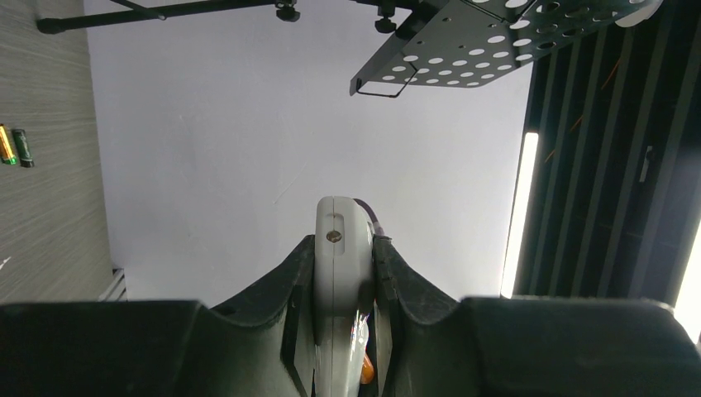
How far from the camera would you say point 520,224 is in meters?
2.482

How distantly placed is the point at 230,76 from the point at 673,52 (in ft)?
6.899

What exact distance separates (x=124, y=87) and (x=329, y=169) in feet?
1.337

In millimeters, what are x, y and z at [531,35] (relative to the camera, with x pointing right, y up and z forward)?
(236, 213, 462)

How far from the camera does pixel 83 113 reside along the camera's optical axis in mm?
556

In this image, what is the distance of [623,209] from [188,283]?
2093 mm

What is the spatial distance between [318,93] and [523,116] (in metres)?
0.520

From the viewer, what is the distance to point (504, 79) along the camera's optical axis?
84.4cm

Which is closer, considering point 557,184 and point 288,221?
point 288,221

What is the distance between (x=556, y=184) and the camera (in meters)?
2.265

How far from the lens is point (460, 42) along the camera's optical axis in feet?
1.537

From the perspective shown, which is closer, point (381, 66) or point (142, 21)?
point (381, 66)

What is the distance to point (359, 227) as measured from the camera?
123mm

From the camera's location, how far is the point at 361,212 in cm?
13.1

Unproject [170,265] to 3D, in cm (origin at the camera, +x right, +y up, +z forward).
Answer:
(-36.9, -13.6, 72.8)

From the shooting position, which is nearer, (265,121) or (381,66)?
(381,66)

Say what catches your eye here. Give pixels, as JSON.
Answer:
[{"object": "light strip", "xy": [519, 215]}]

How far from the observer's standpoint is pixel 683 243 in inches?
65.78
